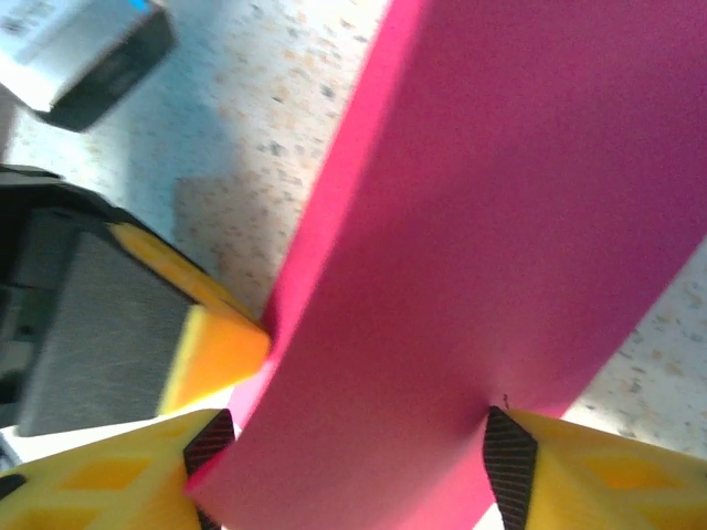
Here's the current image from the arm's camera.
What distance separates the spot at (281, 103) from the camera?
14.2 cm
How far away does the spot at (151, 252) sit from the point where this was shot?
13.2 cm
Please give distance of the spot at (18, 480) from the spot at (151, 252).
7.9 cm
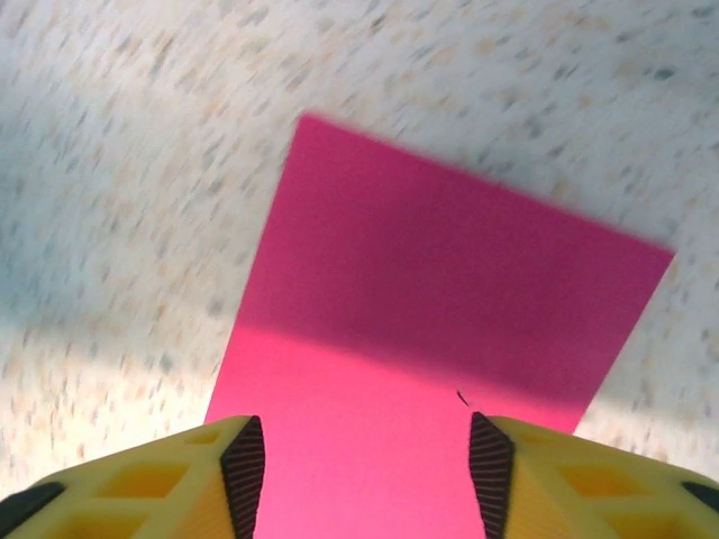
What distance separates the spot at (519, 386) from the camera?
11.3 cm
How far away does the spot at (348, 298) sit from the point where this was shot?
11.9 cm
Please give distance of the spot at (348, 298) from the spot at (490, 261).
3.8 cm
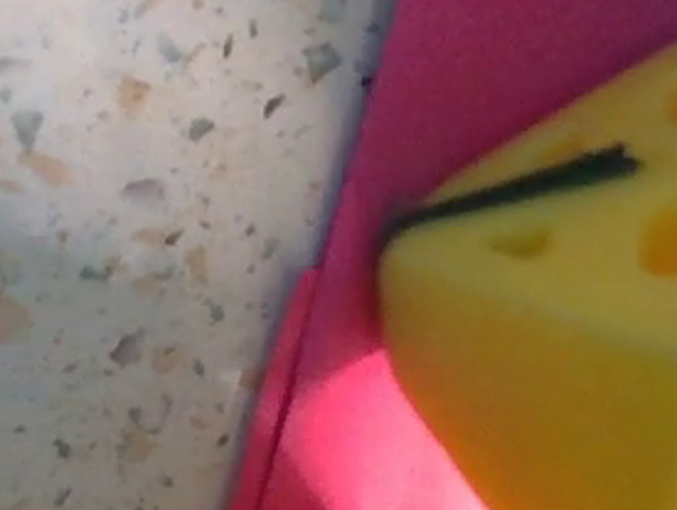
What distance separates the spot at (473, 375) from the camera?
7.2 cm
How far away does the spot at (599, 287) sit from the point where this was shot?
6.0 cm
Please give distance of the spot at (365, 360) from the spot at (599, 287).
3.0 cm
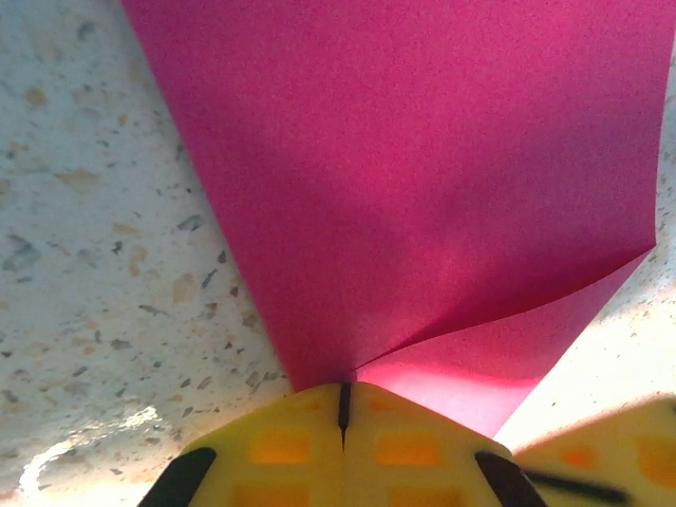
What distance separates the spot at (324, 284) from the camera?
7.5 cm
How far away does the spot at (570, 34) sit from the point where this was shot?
7.2 cm
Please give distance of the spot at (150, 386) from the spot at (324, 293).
3.4 cm
